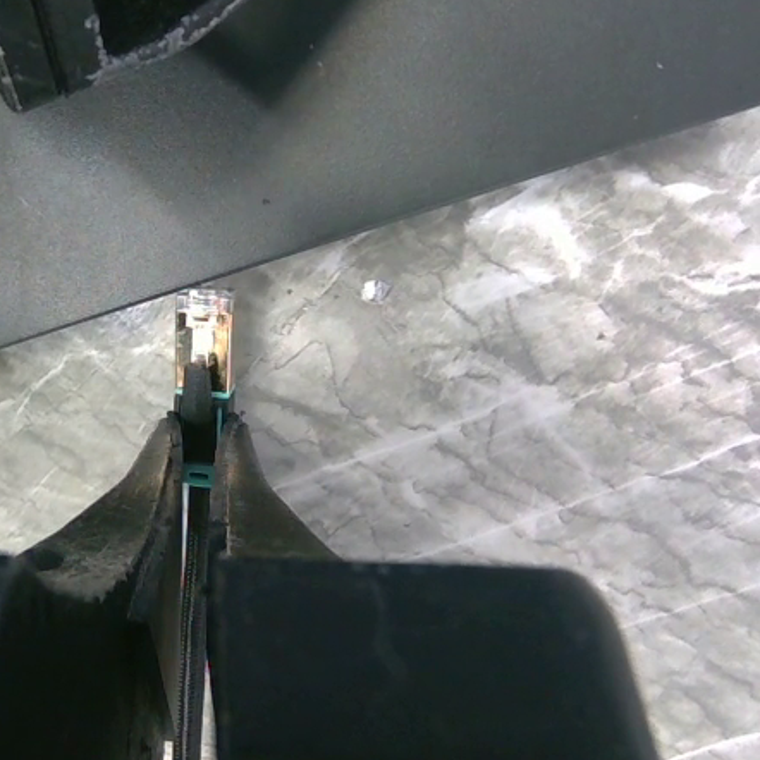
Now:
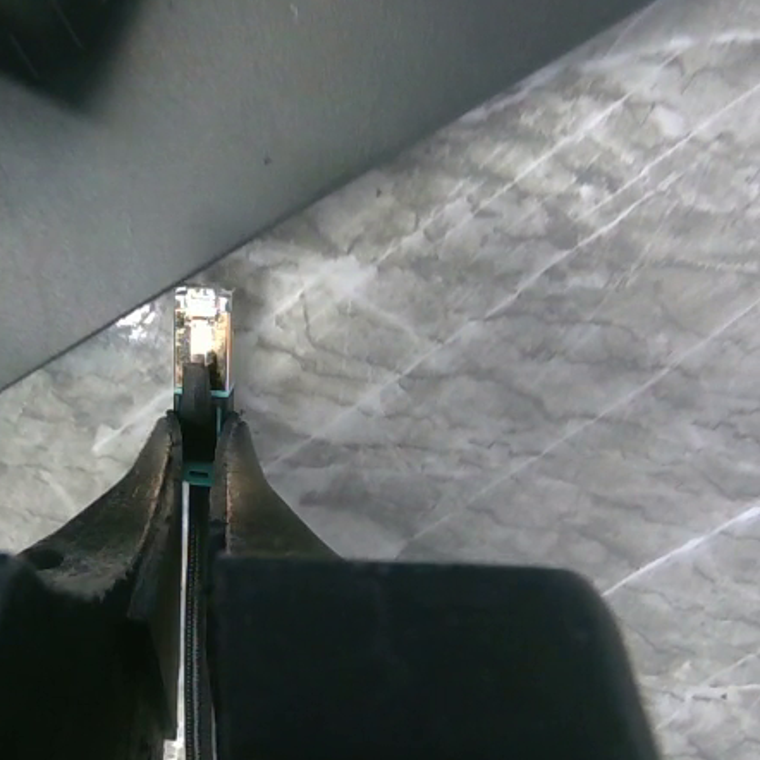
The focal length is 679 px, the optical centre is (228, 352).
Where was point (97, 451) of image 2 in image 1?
hidden
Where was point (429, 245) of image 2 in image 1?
[631, 393]
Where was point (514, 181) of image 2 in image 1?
[732, 357]
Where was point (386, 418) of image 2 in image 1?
[536, 542]
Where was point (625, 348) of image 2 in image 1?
out of view
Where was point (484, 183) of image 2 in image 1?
[702, 351]
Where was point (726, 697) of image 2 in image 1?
out of view
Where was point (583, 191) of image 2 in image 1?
out of view
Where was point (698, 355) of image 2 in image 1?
out of view
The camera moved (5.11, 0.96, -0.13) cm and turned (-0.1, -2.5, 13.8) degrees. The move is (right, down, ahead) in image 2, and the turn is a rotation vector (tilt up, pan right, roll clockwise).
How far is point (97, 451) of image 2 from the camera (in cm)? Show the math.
Match in image 1: hidden, so can't triangulate
Estimated depth ≈ 16.6 cm
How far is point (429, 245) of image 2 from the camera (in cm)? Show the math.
Match in image 1: (631, 393)
Lens distortion: small
With the camera's turn undone = (631, 393) rotated by (0.1, 2.5, -13.8) degrees = (670, 289)
Shift in x = 670 - 429 = 241 px
Pixels from centre = 670 - 228 = 442 px
Depth = (focal length × move right - pixels from centre × move ahead) / shift = (679 × 5.11 - 442 × (-0.13)) / 241 = (3469.69 - (-57.46)) / 241 = 3527.15 / 241 = 14.6 cm
